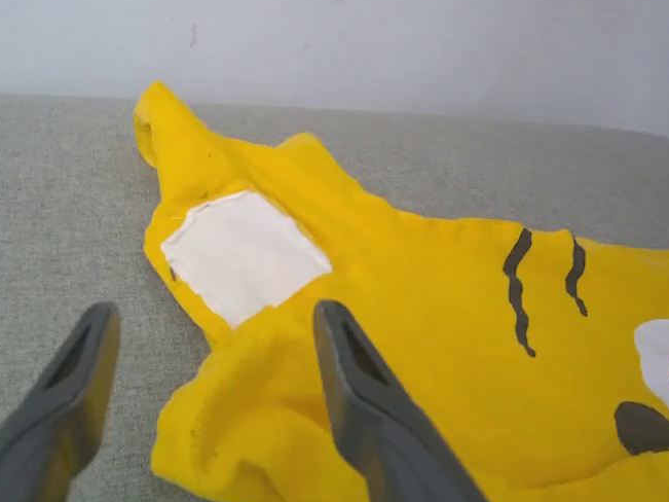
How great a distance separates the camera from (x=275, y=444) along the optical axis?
14.3cm

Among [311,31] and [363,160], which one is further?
[311,31]

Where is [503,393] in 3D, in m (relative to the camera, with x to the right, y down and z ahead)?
(0.065, 0.056, 0.217)

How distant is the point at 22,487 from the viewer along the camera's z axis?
5.9 centimetres

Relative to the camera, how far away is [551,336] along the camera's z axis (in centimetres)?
24.9

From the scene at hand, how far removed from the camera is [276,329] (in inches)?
6.58

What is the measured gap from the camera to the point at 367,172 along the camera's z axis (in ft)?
1.00

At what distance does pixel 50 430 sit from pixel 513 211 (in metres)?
0.29

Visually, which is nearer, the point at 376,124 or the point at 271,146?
the point at 271,146

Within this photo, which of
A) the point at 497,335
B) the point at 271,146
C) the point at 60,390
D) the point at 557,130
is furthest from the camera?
the point at 557,130

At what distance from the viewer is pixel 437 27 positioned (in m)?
0.52

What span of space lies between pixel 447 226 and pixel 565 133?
22.8 centimetres

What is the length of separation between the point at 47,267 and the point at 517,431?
0.19 meters

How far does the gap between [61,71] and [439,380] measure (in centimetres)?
39.2

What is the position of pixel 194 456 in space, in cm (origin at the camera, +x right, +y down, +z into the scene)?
(-3.8, 5.6, 13.6)

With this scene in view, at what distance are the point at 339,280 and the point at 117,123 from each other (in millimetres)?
162

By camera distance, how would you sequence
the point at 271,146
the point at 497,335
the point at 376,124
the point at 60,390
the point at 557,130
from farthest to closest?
the point at 557,130 > the point at 376,124 > the point at 271,146 > the point at 497,335 > the point at 60,390

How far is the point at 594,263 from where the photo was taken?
0.30 metres

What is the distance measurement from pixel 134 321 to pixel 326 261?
0.08 m

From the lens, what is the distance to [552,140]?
0.42 metres

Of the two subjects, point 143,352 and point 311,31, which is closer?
point 143,352

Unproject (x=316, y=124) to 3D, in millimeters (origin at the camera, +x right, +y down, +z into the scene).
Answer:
(-13, -83, 339)

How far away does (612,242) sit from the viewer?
1.075 feet
